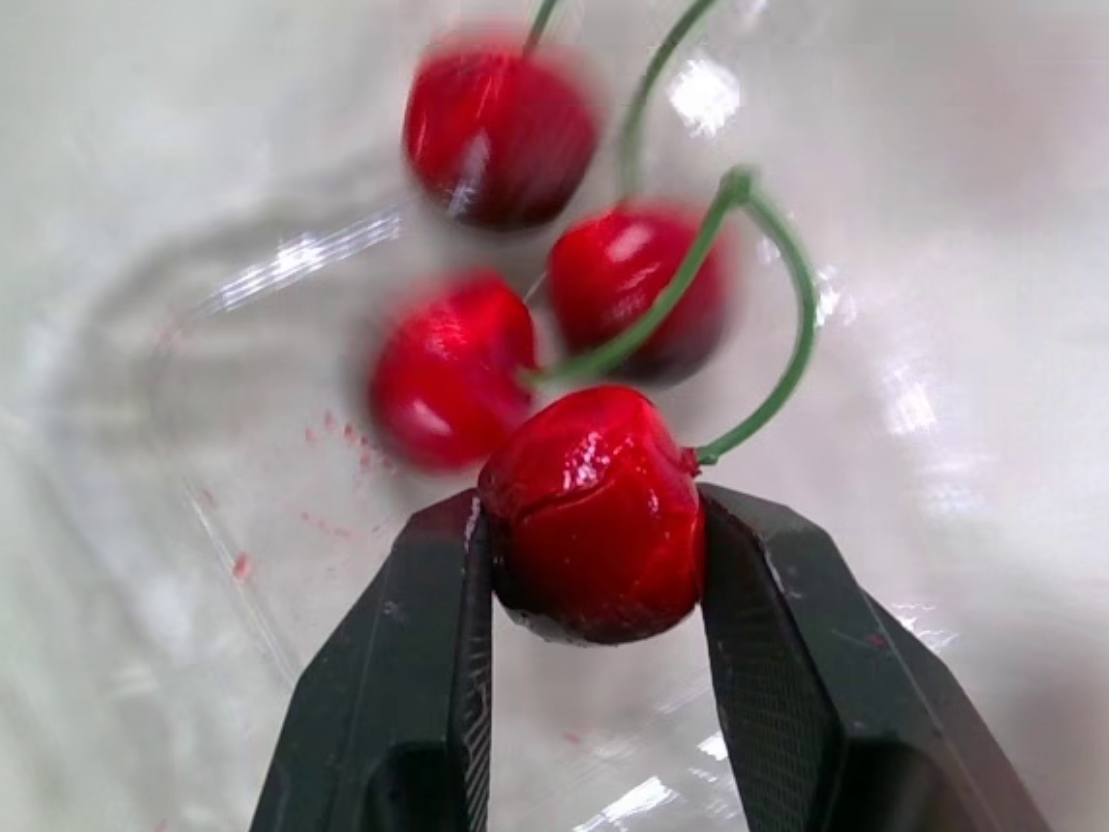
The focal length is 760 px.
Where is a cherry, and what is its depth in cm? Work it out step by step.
Pixel: (589, 496)
Endpoints: (574, 394), (615, 642)
Size in the image = sqrt((615 - 574)**2 + (642 - 394)**2) = 251 px
Real size ~ 3.0 cm
Distance from the camera = focal length * real size / size in the image = 760 * 3.0 / 251 = 9.1 cm
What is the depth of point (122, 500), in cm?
12.9
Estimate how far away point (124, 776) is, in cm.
12.7
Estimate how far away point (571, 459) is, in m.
0.086
